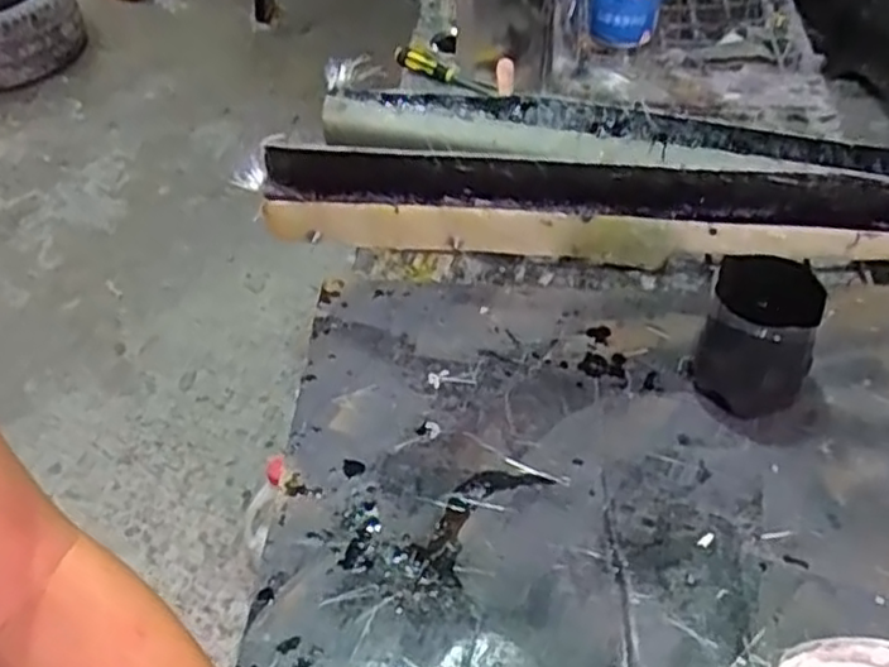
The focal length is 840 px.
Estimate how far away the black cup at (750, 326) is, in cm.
77.6
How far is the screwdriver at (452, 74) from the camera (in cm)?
123.9
